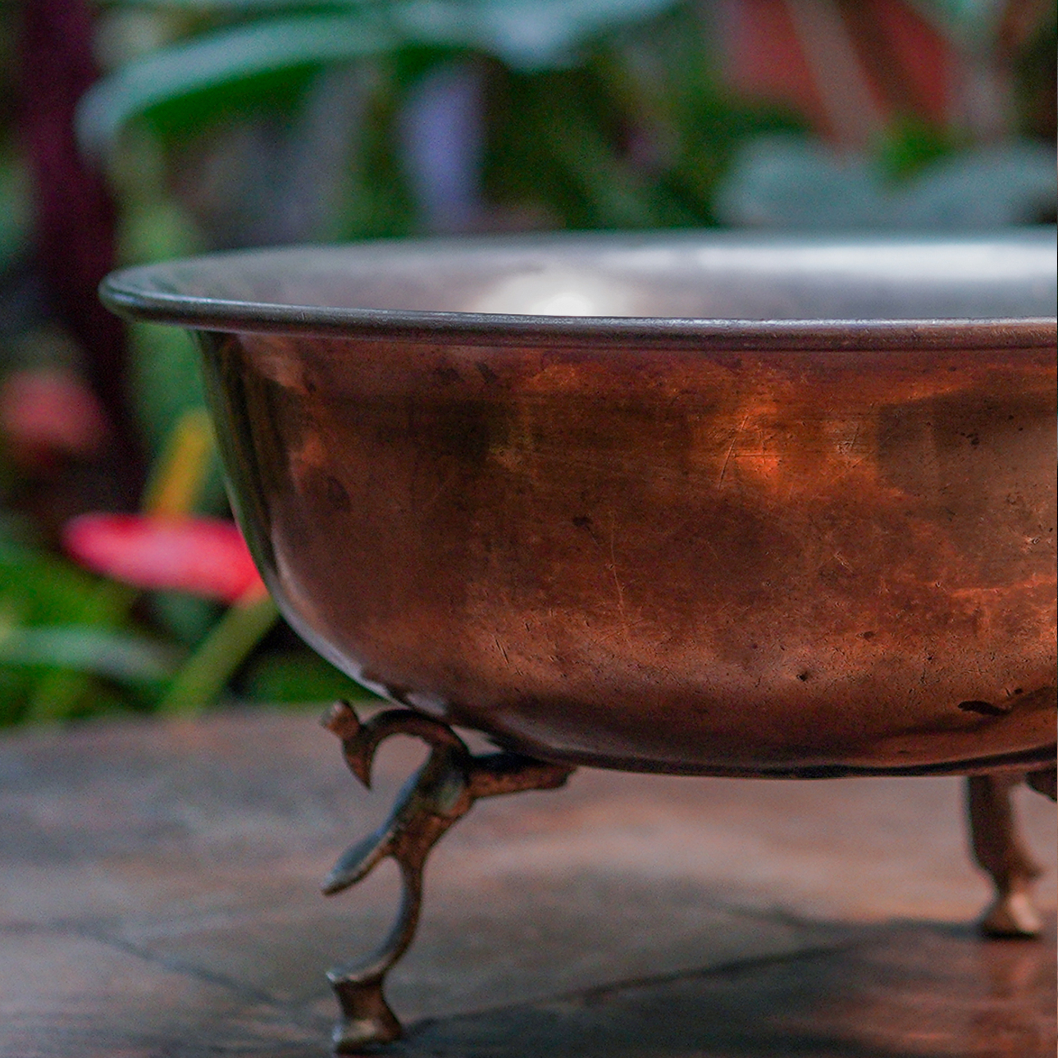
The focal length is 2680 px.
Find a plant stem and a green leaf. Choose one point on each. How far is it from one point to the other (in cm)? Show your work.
Plant stem: pixel (218, 657), depth ≈ 116.8 cm
Green leaf: pixel (220, 67), depth ≈ 124.1 cm
Offset across the image ≈ 26.9 cm
Depth offset = 124.1 - 116.8 = 7.3 cm
Total distance = √(offset across the image² + depth offset²) = √(26.9² + 7.3²) = 27.9 cm
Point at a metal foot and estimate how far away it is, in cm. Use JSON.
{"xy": [1002, 856], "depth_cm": 67.8}
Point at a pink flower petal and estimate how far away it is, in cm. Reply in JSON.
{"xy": [167, 554], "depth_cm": 102.3}
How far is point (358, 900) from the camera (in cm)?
69.8
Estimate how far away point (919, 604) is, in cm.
55.5
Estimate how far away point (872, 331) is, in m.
0.525
